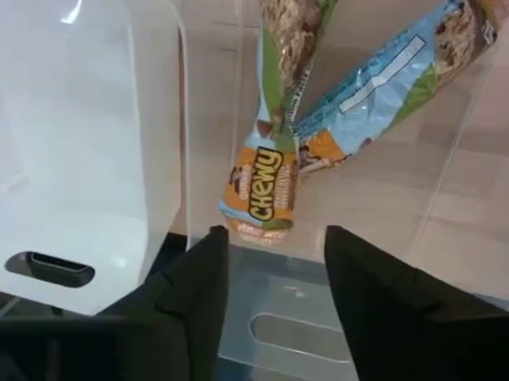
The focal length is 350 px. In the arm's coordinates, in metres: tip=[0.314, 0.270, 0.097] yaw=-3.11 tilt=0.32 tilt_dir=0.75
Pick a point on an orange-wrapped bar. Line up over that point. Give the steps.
Orange-wrapped bar: pixel (270, 170)
Where the gripper would land: (309, 146)
Error right in the image ≈ -0.015 m
Error up in the image ≈ -0.003 m
Image right, in the arm's axes = (cos(yaw), sin(yaw)) = (cos(-3.11), sin(-3.11)) = (-1.000, -0.032)
Image up, in the arm's axes = (-sin(yaw), cos(yaw)) = (0.032, -1.000)
Move = error right × image right + error up × image up = -0.015 × (-1.000, -0.032) + (-0.003) × (0.032, -1.000) = (0.015, 0.003) m
Target = tip + move = (0.314, 0.270) + (0.015, 0.003) = (0.329, 0.273) m
Distance to move = √(0.015² + 0.003²) = 0.015 m
Already lined up (within 0.02 m)? 0.015 < 0.02, so yes
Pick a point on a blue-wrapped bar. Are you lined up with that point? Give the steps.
Blue-wrapped bar: pixel (395, 73)
Where the gripper would land: (309, 146)
Error right in the image ≈ 0.032 m
Error up in the image ≈ 0.035 m
Image right, in the arm's axes = (cos(yaw), sin(yaw)) = (cos(-3.11), sin(-3.11)) = (-1.000, -0.032)
Image up, in the arm's axes = (-sin(yaw), cos(yaw)) = (0.032, -1.000)
Move = error right × image right + error up × image up = 0.032 × (-1.000, -0.032) + 0.035 × (0.032, -1.000) = (-0.031, -0.036) m
Target = tip + move = (0.314, 0.270) + (-0.031, -0.036) = (0.283, 0.234) m
Distance to move = √((-0.031)² + (-0.036)²) = 0.048 m
Lined up (within 0.02 m)? 0.048 ≥ 0.02, so no
